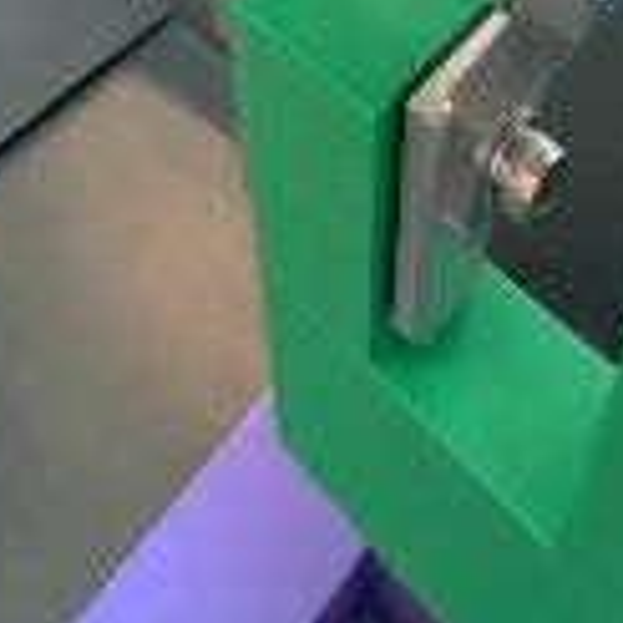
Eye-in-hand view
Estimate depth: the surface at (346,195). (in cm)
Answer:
12.8 centimetres
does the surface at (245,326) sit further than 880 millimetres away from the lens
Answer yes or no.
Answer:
no
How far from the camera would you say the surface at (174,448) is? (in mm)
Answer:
365 millimetres
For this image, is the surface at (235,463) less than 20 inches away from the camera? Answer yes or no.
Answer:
yes
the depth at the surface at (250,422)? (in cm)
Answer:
30.8 centimetres
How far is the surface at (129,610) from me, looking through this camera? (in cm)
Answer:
26.9 centimetres
